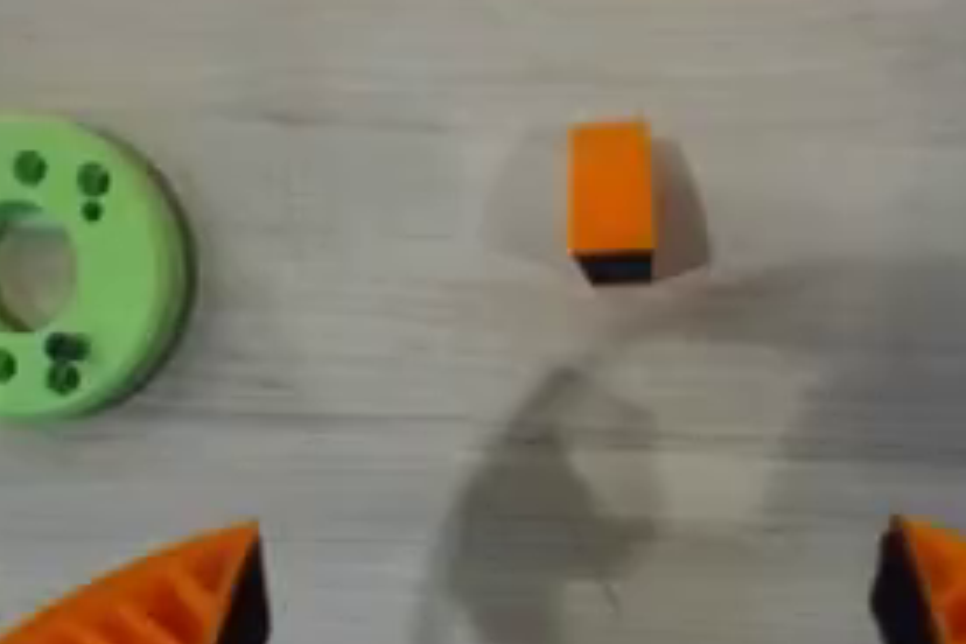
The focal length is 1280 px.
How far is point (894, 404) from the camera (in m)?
0.373
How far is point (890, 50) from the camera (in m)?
0.366
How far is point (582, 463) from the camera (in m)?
0.382
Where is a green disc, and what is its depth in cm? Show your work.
Location: (5, 169)
Edges: (31, 117), (31, 418)
Apparent size = 418 - 117 = 301 px
Real size ≈ 8.6 cm
Distance = focal length × real size / apparent size = 1280 × 8.6 / 301 = 36.6 cm
